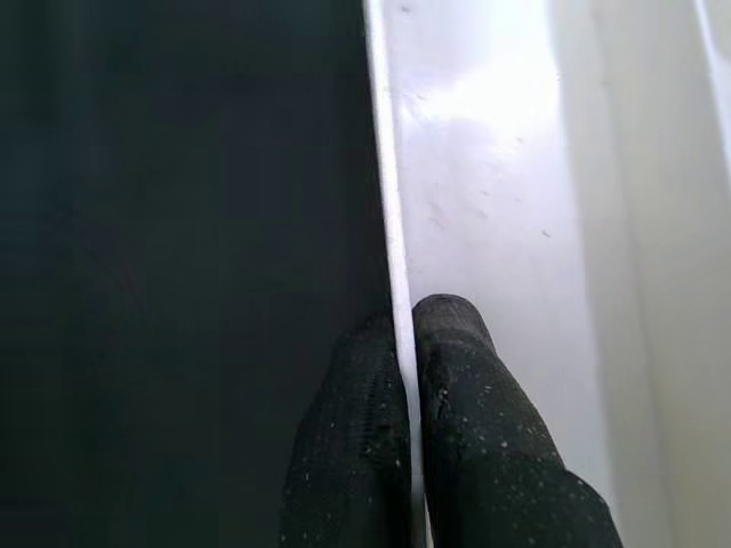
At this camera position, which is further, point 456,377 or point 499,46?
point 499,46

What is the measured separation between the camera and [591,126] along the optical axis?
0.144 meters

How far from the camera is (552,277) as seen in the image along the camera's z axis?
0.133m

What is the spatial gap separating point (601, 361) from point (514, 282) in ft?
0.109

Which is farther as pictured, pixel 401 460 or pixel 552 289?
pixel 552 289

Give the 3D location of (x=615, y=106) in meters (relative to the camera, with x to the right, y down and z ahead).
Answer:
(0.080, -0.051, 0.146)

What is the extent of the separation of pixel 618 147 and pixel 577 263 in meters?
0.041

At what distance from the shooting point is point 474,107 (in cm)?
14.0

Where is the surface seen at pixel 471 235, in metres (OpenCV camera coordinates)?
(0.031, -0.009, 0.132)

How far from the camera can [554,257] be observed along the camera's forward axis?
0.440 ft

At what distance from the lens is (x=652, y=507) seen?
0.124 m

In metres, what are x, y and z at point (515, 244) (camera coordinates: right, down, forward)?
(0.044, -0.007, 0.133)

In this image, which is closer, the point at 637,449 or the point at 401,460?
the point at 401,460

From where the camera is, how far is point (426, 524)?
0.069 metres

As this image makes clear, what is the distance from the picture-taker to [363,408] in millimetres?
62

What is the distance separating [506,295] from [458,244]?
19mm

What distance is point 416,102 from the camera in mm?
137

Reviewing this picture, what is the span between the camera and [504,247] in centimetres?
13.3
